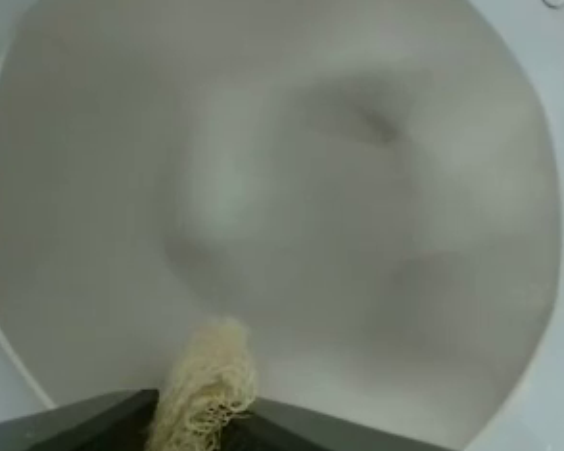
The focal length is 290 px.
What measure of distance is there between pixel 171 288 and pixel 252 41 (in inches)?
6.74

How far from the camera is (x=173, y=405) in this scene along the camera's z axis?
0.270ft

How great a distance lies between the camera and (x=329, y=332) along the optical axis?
0.201 m

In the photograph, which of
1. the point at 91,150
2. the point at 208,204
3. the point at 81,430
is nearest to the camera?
the point at 81,430

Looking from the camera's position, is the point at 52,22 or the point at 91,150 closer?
the point at 52,22

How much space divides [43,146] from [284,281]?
0.173m

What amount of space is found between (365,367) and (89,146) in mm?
219

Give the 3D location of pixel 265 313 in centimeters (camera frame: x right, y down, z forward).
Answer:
(-1.0, 6.1, 19.9)

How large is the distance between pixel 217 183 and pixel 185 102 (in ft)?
0.187

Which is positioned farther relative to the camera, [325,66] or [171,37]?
[325,66]

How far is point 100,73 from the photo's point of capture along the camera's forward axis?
12.8 centimetres

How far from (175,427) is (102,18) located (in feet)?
0.617

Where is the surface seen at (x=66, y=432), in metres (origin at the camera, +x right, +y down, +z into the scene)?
(-0.050, 0.054, 0.049)

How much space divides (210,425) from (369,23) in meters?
0.236

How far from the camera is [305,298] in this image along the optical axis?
208 millimetres

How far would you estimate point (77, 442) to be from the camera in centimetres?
4.6

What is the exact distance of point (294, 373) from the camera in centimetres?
18.2

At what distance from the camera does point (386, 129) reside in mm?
224

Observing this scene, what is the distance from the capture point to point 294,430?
0.070m

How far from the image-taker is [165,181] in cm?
17.1

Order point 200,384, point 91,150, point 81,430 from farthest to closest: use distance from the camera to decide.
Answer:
1. point 91,150
2. point 200,384
3. point 81,430

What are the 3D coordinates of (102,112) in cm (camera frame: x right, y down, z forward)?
(-9.7, -6.7, 13.7)
